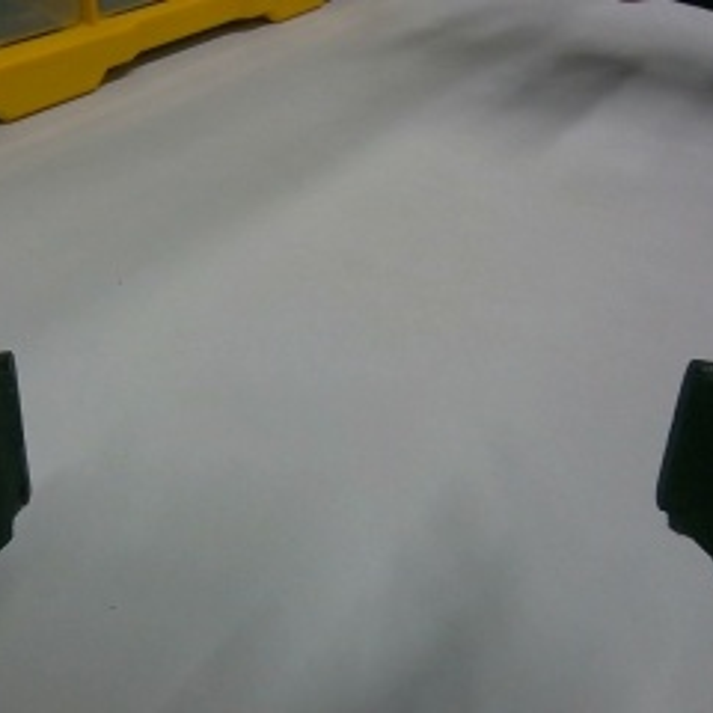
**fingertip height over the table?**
roughly 0.055 m

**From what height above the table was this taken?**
roughly 0.141 m

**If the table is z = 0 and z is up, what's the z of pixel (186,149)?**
roughly 0.000 m

